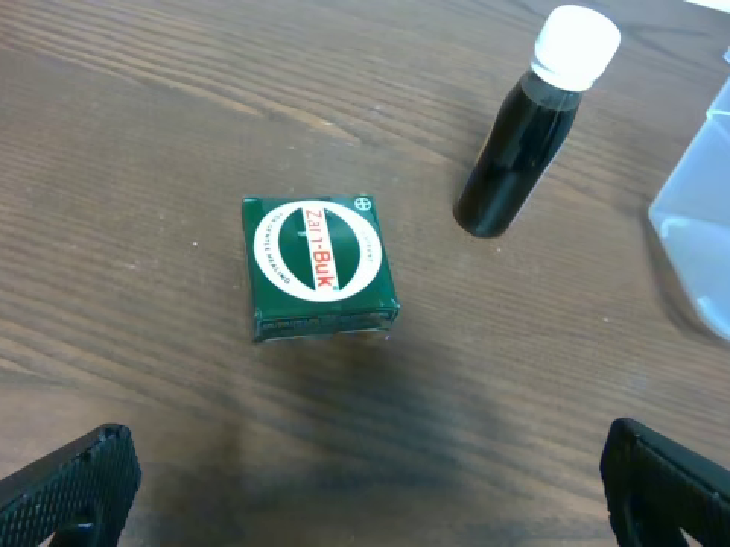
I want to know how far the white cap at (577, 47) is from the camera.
approx. 19.5 centimetres
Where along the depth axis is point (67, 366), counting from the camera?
approx. 19.4 centimetres
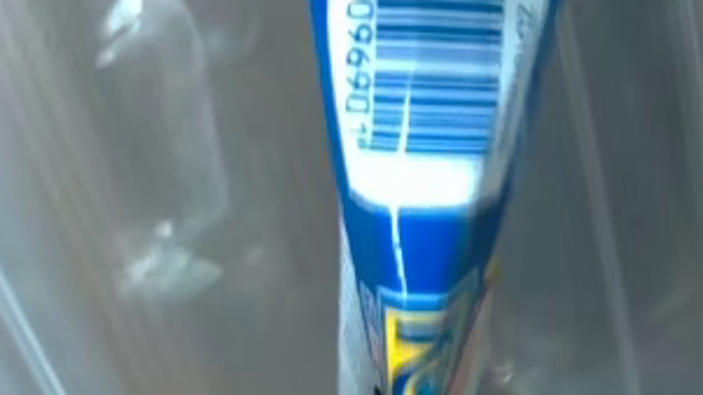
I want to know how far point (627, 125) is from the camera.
approx. 24.2 centimetres
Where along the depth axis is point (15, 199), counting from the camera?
approx. 21.5 centimetres
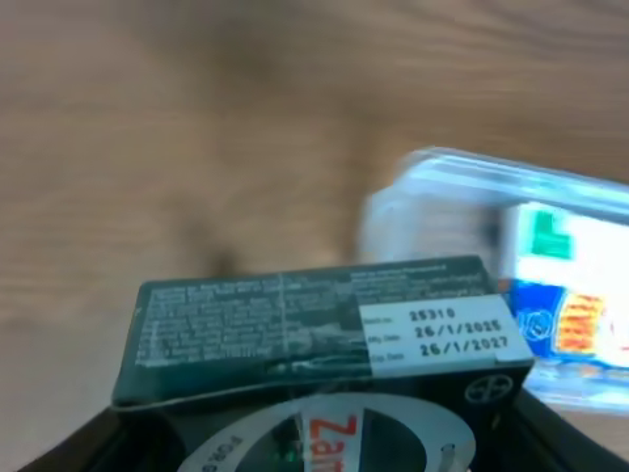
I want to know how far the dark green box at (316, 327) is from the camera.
approx. 6.4 centimetres
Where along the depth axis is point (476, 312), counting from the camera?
approx. 6.5 centimetres
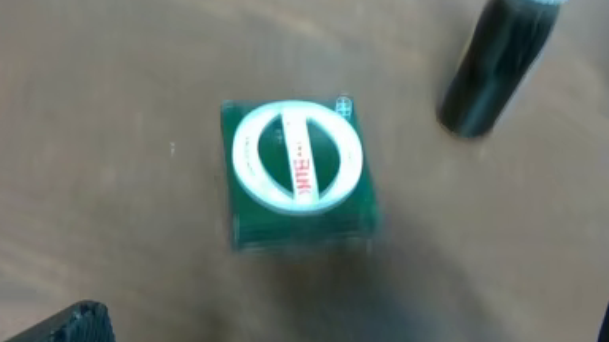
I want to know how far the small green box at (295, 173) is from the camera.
approx. 21.8 centimetres
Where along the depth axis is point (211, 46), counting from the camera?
approx. 29.1 centimetres
